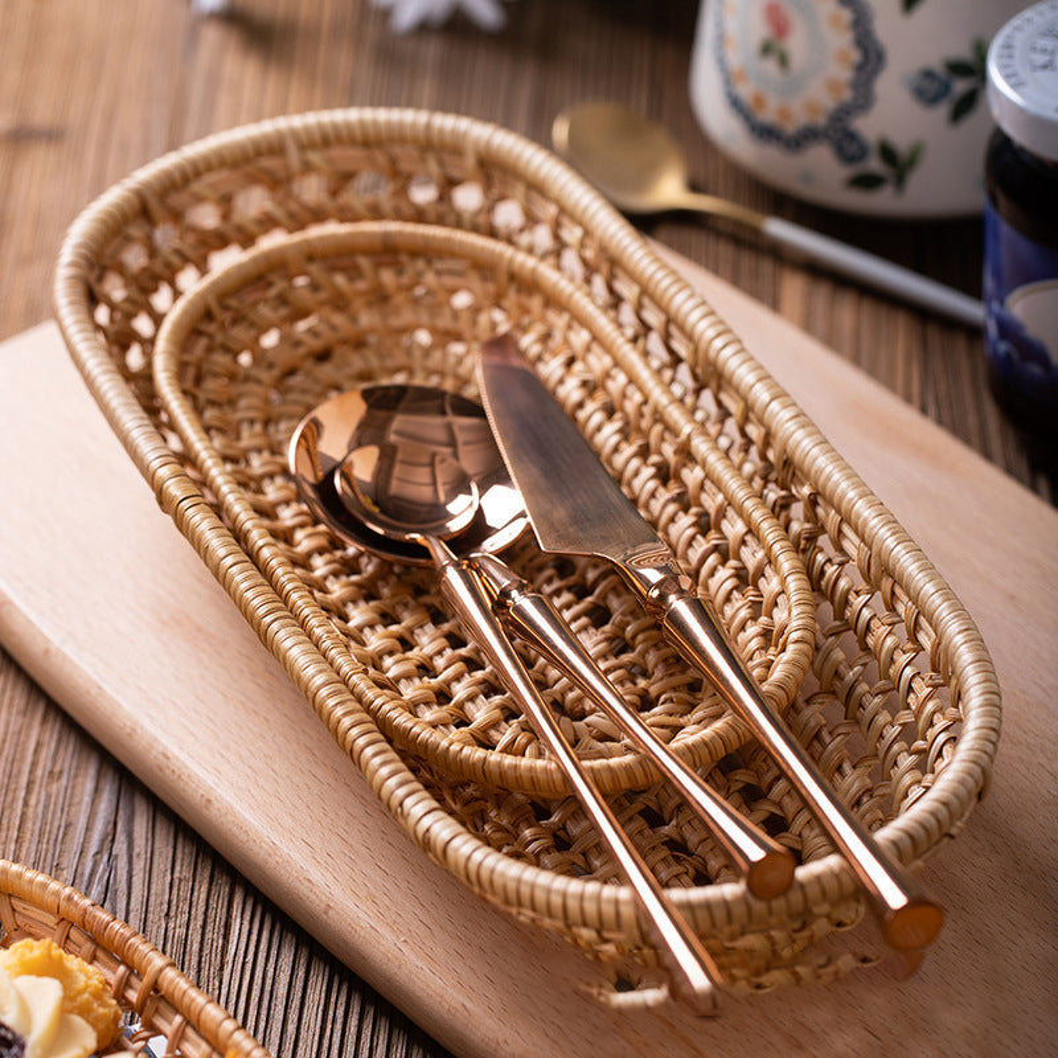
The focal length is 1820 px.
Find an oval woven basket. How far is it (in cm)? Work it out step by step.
Pixel: (638, 421)
Edge pixels: (155, 163), (942, 897)
Apparent size = √((942 - 155)² + (897 - 163)²) = 1076 px
Physical size ≈ 25.6 cm
Depth = focal length · physical size / apparent size = 1820 · 25.6 / 1076 = 43.3 cm
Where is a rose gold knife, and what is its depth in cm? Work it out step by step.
Pixel: (673, 599)
Edge pixels: (483, 345), (933, 938)
Apparent size = √((933 - 483)² + (938 - 345)²) = 744 px
Physical size ≈ 17.1 cm
Depth = focal length · physical size / apparent size = 1820 · 17.1 / 744 = 41.8 cm
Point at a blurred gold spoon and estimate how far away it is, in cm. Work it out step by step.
Pixel: (663, 187)
Edge pixels: (556, 123), (980, 322)
Apparent size = √((980 - 556)² + (322 - 123)²) = 468 px
Physical size ≈ 15.6 cm
Depth = focal length · physical size / apparent size = 1820 · 15.6 / 468 = 60.7 cm
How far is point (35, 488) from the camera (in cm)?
47.9
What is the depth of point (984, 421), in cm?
54.6
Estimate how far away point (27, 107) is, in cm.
64.3
